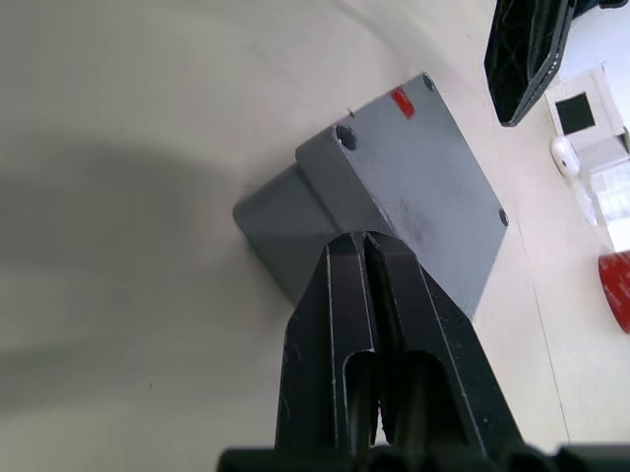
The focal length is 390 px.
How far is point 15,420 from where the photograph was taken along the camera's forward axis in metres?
0.074

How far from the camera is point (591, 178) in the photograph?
0.499 m

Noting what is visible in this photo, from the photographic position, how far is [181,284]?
10.5 centimetres

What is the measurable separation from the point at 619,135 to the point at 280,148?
527 mm

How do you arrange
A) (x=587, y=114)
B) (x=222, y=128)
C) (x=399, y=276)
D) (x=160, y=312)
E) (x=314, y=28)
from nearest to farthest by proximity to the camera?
(x=399, y=276) → (x=160, y=312) → (x=222, y=128) → (x=314, y=28) → (x=587, y=114)

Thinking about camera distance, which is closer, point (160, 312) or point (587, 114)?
point (160, 312)

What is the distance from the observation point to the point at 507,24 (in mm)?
159

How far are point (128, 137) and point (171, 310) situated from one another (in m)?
0.049

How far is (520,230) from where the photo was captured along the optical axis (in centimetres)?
30.9

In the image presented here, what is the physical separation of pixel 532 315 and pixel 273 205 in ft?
0.809

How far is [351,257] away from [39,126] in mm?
81

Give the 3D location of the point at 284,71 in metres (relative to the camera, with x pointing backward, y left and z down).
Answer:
(-0.160, 0.012, -0.067)

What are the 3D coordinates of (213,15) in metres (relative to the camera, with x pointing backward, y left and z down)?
(-0.140, 0.037, -0.080)

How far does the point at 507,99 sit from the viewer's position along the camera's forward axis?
0.163 metres

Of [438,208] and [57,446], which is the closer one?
[57,446]

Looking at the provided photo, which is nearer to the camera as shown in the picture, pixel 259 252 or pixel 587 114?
pixel 259 252

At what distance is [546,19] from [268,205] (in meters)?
0.133

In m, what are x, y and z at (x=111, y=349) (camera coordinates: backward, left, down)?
(-0.089, 0.047, 0.028)

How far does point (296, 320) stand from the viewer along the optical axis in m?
0.068

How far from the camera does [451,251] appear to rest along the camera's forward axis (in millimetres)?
123

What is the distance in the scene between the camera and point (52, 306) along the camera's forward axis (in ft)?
0.274

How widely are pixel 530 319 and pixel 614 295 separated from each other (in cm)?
27.4

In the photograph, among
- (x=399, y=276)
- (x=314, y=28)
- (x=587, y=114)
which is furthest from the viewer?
(x=587, y=114)
